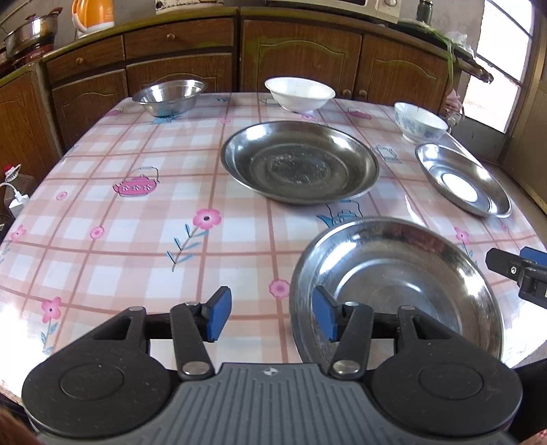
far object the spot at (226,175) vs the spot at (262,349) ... the spot at (226,175)
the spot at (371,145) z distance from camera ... 17.0 in
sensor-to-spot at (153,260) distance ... 9.0 in
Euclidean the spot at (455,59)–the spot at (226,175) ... 37.3 in
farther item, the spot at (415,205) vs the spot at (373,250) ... the spot at (415,205)
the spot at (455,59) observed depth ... 22.7 in
